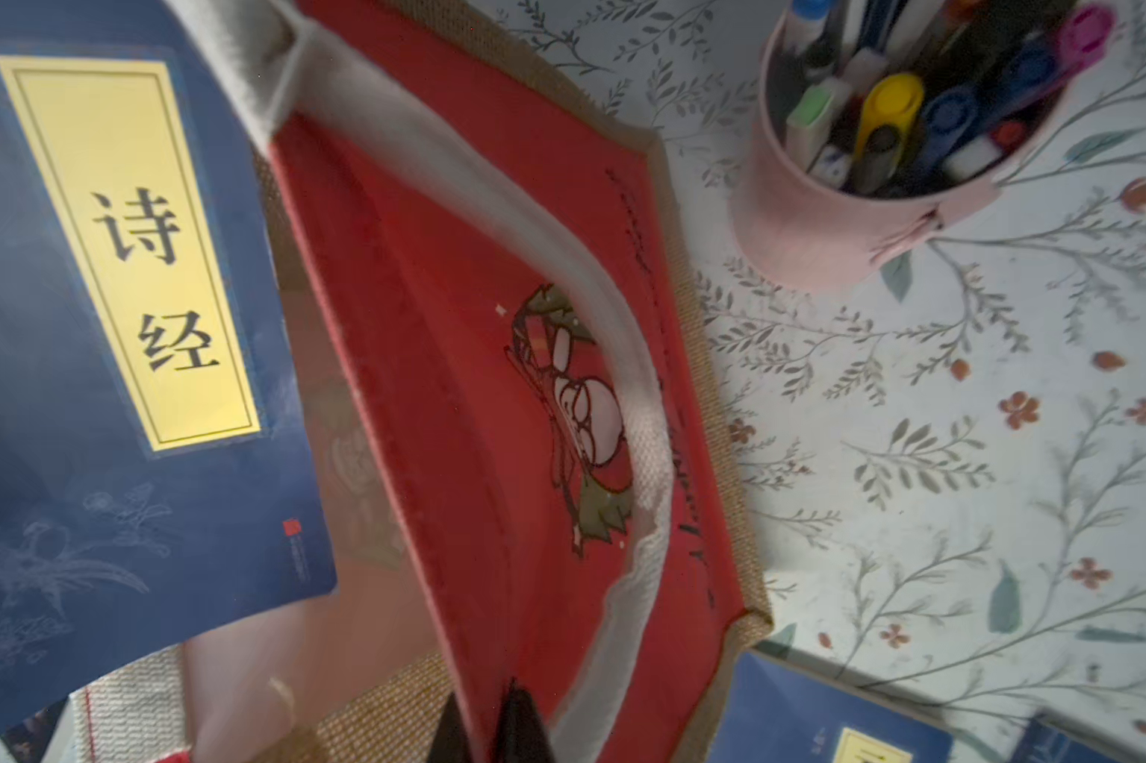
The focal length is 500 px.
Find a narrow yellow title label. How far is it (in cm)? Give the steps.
Pixel: (98, 110)
Opposite edges: (76, 261), (204, 215)
Size in pixels = √((204 − 76)² + (261 − 215)²) = 136 px
Real size ≈ 2.9 cm
Distance = focal length × real size ÷ size in pixels = 500 × 2.9 ÷ 136 = 10.7 cm
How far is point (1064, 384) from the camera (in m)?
0.255
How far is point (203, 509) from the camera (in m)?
0.156
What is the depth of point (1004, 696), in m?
0.261
